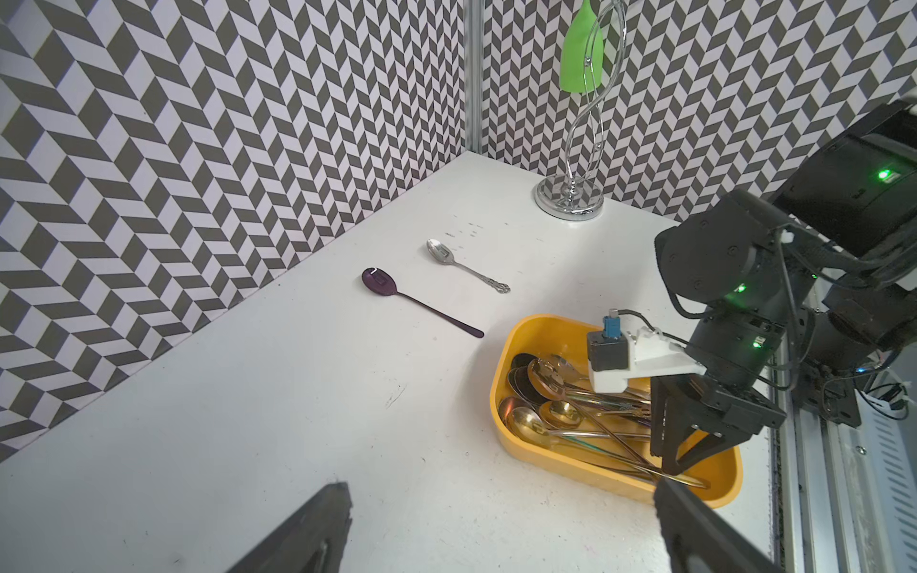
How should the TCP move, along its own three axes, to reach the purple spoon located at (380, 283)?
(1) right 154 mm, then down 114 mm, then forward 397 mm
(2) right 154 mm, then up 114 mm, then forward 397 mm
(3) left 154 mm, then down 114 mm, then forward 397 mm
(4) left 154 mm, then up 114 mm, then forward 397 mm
3
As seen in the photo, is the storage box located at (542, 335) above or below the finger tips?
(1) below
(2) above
2
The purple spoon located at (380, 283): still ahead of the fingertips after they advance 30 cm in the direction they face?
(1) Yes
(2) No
1
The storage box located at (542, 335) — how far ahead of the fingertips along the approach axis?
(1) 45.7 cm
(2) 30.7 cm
2
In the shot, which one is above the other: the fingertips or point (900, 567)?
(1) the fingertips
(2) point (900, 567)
1
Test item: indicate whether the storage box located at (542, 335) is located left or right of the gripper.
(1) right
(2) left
1
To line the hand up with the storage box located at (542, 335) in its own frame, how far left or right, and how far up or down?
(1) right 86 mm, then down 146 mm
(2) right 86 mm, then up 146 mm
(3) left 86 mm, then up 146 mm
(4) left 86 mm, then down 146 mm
1
